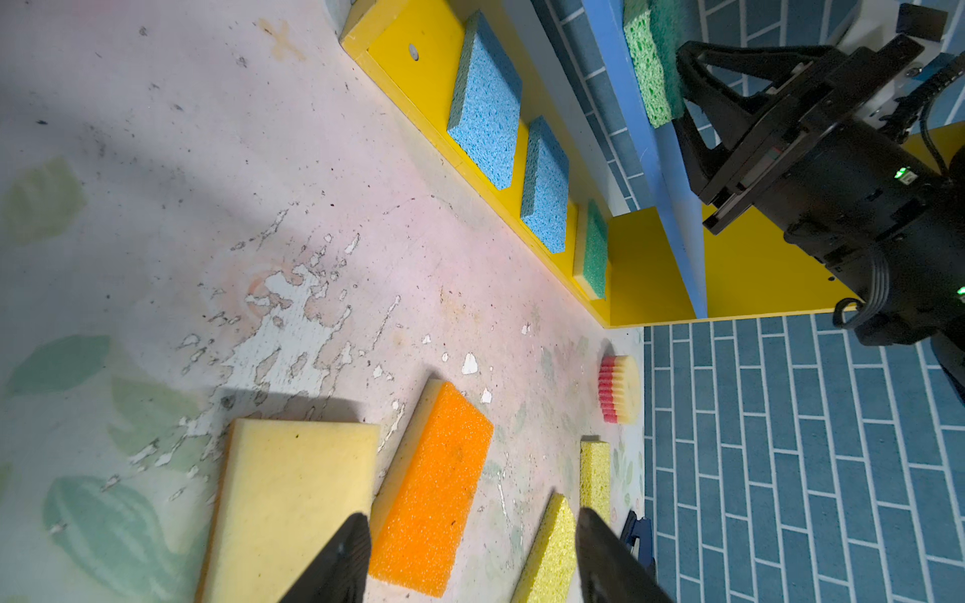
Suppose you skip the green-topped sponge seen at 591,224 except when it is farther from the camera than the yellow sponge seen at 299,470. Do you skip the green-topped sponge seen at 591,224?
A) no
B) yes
A
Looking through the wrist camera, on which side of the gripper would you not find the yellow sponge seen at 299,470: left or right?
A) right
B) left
A
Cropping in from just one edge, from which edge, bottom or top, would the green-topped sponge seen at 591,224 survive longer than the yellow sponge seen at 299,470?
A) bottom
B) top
A
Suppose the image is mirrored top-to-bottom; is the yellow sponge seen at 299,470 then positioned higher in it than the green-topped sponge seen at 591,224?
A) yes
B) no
A
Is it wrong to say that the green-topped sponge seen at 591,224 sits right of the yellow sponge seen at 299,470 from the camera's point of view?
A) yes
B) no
B
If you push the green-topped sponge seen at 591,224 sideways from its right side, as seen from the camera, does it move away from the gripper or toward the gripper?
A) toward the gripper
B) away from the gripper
A
